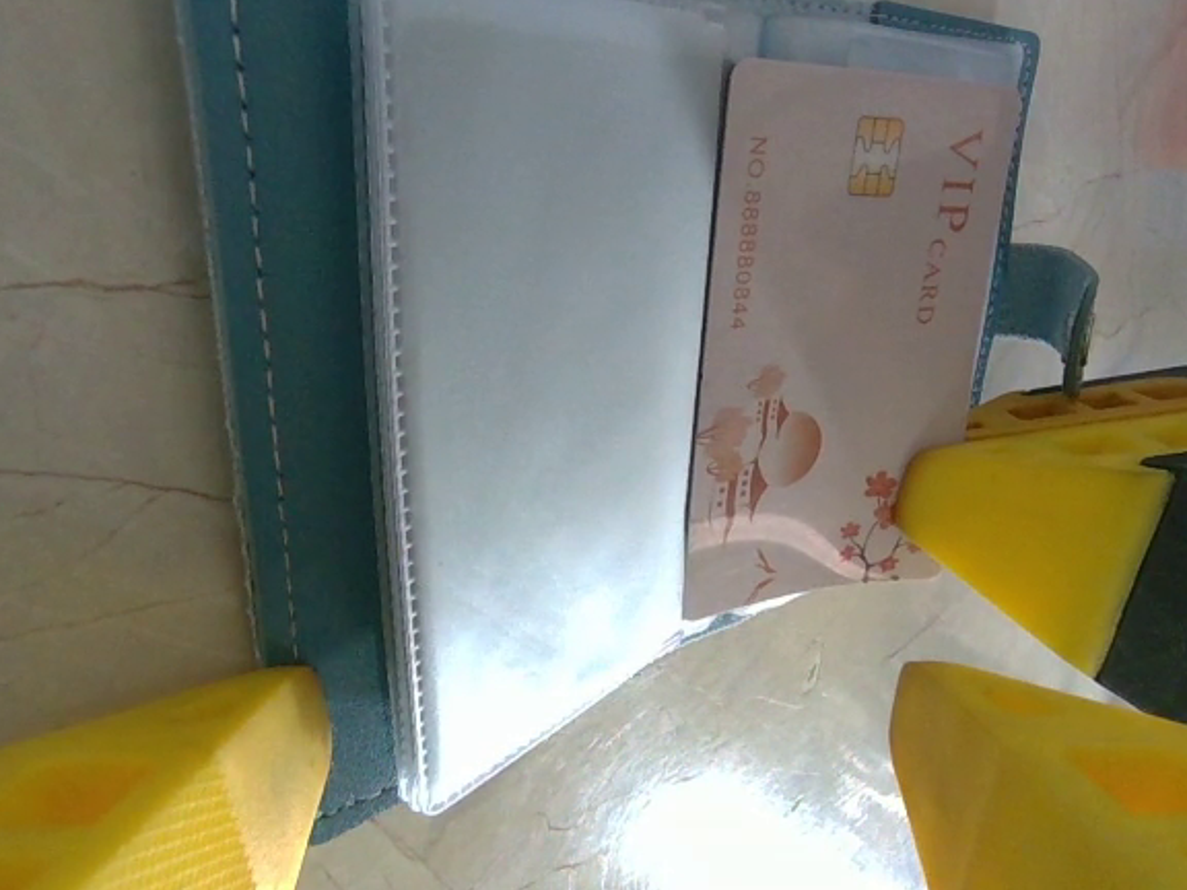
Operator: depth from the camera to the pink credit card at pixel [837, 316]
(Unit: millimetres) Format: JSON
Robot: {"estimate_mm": 122}
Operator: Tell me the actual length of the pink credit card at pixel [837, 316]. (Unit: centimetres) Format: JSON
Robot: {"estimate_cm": 8.6}
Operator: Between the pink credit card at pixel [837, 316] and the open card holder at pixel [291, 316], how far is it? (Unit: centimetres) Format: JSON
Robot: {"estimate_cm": 8.0}
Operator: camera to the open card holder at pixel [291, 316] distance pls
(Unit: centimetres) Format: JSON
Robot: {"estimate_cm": 7.7}
